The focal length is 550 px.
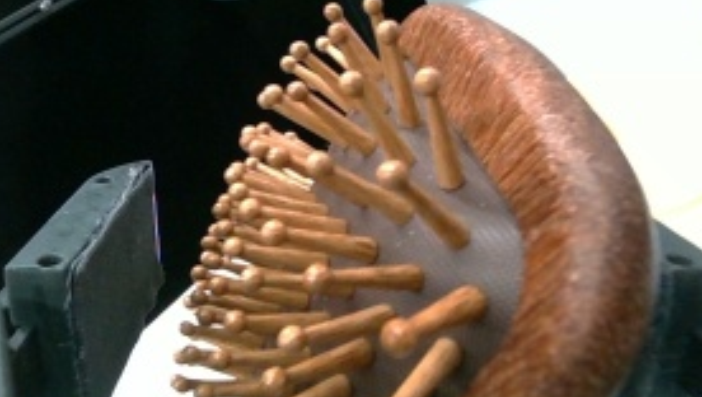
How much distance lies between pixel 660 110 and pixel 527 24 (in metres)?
1.265

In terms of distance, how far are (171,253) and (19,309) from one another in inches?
54.85

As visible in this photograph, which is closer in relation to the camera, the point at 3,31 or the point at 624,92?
the point at 624,92

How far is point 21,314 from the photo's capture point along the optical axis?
0.073 metres

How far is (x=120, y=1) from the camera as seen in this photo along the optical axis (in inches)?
49.45

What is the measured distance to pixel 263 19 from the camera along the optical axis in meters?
1.475

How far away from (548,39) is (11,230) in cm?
146.3

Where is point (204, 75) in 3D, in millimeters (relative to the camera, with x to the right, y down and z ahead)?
(-386, -326, 1409)

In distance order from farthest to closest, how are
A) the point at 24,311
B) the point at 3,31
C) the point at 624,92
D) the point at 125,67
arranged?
the point at 125,67, the point at 3,31, the point at 624,92, the point at 24,311

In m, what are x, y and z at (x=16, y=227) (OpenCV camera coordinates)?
(-0.761, 0.069, 1.178)

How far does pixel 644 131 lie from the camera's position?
15.82 inches

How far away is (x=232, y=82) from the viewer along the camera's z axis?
1.454m

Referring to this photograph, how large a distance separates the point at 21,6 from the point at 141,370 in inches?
40.53

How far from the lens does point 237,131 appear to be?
4.840ft

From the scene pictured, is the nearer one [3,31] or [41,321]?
[41,321]

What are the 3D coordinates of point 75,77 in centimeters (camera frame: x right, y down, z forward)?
(-64.5, -28.2, 120.8)

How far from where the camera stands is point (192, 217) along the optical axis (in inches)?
55.90

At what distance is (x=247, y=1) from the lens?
1.447 metres

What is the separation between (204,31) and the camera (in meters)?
1.400

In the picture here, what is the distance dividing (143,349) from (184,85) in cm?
101.8

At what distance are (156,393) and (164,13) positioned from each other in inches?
45.17

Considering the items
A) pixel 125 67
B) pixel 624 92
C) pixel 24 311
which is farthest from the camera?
pixel 125 67

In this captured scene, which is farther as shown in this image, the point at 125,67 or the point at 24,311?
the point at 125,67
